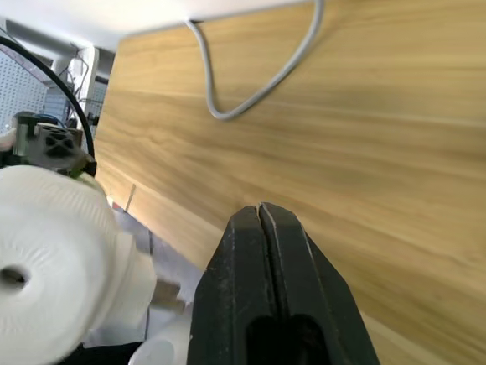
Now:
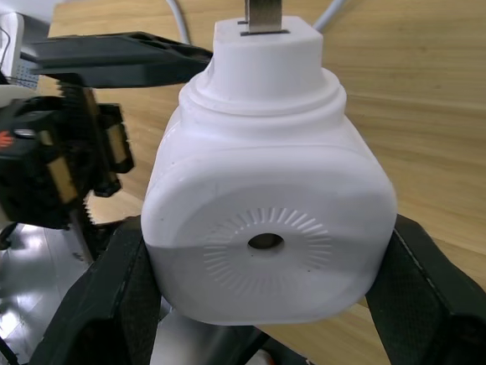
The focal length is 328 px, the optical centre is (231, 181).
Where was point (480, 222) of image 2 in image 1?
[412, 216]
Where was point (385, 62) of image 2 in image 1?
[348, 82]
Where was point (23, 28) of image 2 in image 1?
[98, 59]
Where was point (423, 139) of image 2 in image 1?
[373, 146]
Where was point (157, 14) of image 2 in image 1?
[189, 46]
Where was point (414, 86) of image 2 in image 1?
[368, 101]
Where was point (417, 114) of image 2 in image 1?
[370, 125]
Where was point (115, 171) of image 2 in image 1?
moved
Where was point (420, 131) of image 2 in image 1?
[371, 139]
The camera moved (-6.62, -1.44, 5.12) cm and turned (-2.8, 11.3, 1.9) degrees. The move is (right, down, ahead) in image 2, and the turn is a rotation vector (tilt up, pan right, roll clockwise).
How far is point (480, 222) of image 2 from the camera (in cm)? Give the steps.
Same point in image 1: (412, 216)
Lens distortion: small
With the camera's turn undone = (412, 216) rotated by (2.8, -11.3, -1.9) degrees = (335, 193)
Shift in x = 335 - 480 = -145 px
Pixels from centre = 335 - 231 = 104 px
Depth = (focal length * move right - pixels from centre * move ahead) / shift = (328 * (-6.62) - 104 * 5.12) / (-145) = (-2171.36 - 532.48) / (-145) = -2703.84 / (-145) = 18.6 cm
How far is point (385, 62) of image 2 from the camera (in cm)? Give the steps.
Same point in image 1: (348, 82)
Lens distortion: small
With the camera's turn undone = (348, 82) rotated by (2.8, -11.3, -1.9) degrees = (277, 67)
Shift in x = 277 - 385 = -108 px
Pixels from centre = 277 - 231 = 46 px
Depth = (focal length * move right - pixels from centre * move ahead) / shift = (328 * (-6.62) - 46 * 5.12) / (-108) = (-2171.36 - 235.52) / (-108) = -2406.88 / (-108) = 22.3 cm
